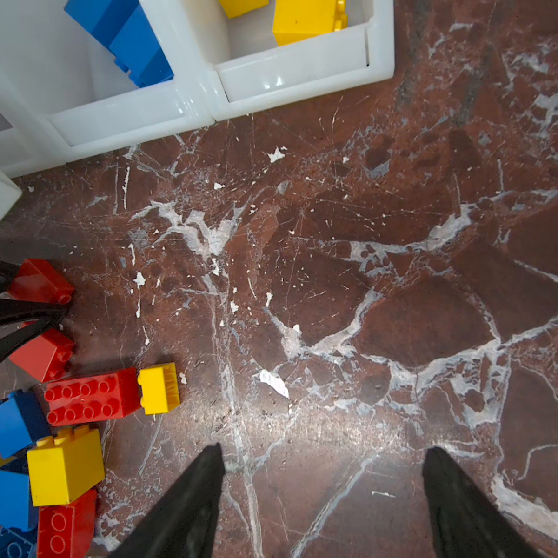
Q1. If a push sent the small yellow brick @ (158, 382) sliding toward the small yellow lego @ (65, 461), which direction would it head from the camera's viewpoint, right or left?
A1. Left

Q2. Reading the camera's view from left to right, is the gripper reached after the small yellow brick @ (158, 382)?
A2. Yes

